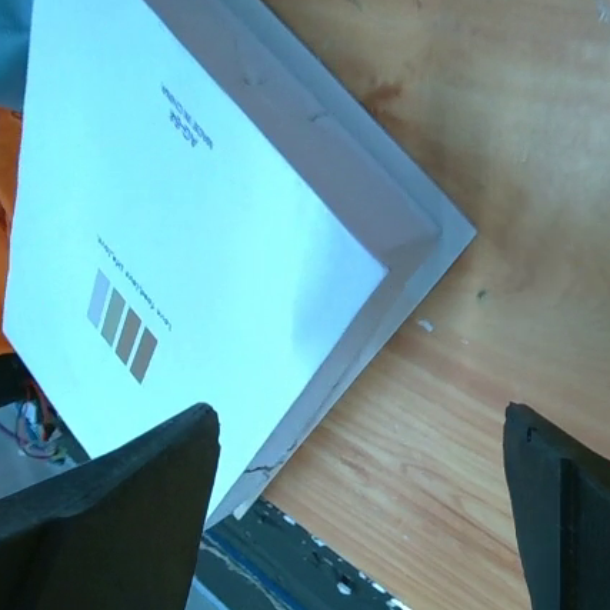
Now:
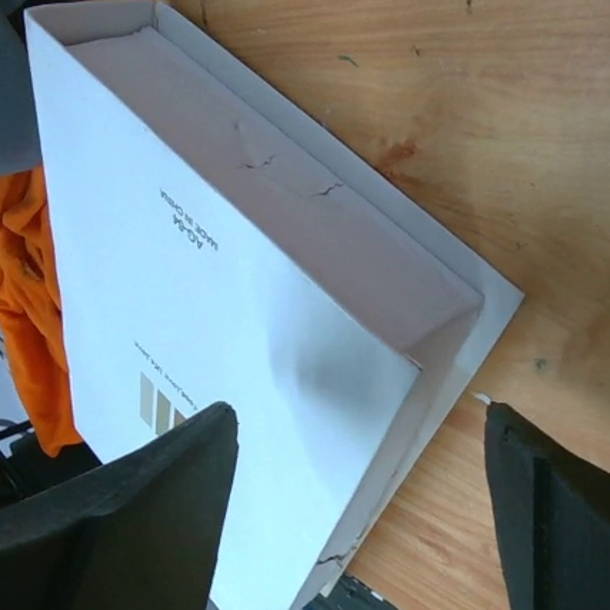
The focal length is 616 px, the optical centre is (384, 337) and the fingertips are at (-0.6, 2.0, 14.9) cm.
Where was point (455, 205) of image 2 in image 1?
[428, 145]
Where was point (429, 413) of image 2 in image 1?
[377, 330]
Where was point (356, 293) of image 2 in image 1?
[341, 201]
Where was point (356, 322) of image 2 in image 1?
[340, 224]
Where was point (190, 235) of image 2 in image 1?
[186, 132]
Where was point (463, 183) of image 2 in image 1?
[439, 126]
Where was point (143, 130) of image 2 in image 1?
[156, 24]
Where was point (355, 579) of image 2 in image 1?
[269, 504]
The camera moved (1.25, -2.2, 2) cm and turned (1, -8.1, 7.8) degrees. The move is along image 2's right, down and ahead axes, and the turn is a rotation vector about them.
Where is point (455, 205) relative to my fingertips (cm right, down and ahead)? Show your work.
Same point in image 1: (428, 145)
Lens distortion: small
Corrected for the turn = (428, 145) rotated by (-1, 8.1, -7.8) degrees = (490, 143)
Disparity in y = 143 − 205 = -62 px
Pixels from centre = 143 − 337 = -194 px
Depth = (focal length × move down − pixels from centre × move ahead) ÷ disparity = (616 × (-2.2) − (-194) × 2) ÷ (-62) = (-1355.2 − (-388)) ÷ (-62) = -967.2 ÷ (-62) = 15.6 cm
Right of the camera = (x − centre x) × depth ÷ focal length = (455 − 384) × 15.6 ÷ 616 = 1.8 cm
Down from the camera = (y − centre y) × depth ÷ focal length = (205 − 337) × 15.6 ÷ 616 = -3.3 cm
Offset = (right, down, depth) − fingertips = (1.8, -3.3, 15.6) − (-0.6, 2.0, 14.9) = (2.4, -5.3, 0.7) cm
Between the fingers? no
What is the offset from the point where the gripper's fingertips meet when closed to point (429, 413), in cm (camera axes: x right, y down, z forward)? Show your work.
Same point in image 1: (377, 330)
Lens distortion: small
Corrected for the turn = (377, 330) rotated by (-1, 8.1, -7.8) degrees = (464, 336)
Disparity in y = 336 − 413 = -77 px
Pixels from centre = 336 − 337 = -1 px
Depth = (focal length × move down − pixels from centre × move ahead) ÷ disparity = (616 × (-2.2) − (-1) × 2) ÷ (-77) = (-1355.2 − (-2)) ÷ (-77) = -1353.2 ÷ (-77) = 17.6 cm
Right of the camera = (x − centre x) × depth ÷ focal length = (429 − 384) × 17.6 ÷ 616 = 1.3 cm
Down from the camera = (y − centre y) × depth ÷ focal length = (413 − 337) × 17.6 ÷ 616 = 2.2 cm
Offset = (right, down, depth) − fingertips = (1.3, 2.2, 17.6) − (-0.6, 2.0, 14.9) = (1.9, 0.2, 2.7) cm
Between the fingers? no
